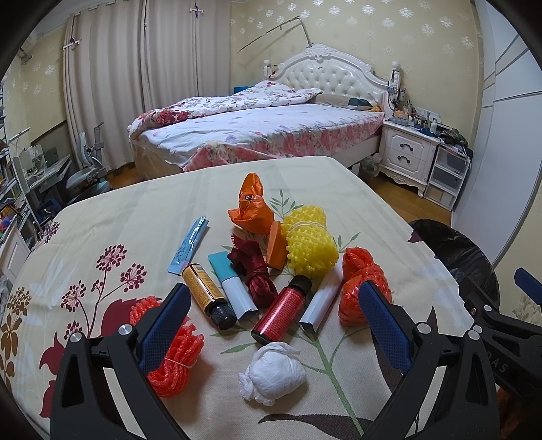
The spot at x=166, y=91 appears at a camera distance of 206.9 centimetres.
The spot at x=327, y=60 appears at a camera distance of 177.1 centimetres.
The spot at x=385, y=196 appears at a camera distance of 152.2 centimetres.
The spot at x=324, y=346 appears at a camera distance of 15.1 centimetres.
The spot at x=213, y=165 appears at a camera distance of 56.7 centimetres.
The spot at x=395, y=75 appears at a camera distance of 136.3 centimetres.
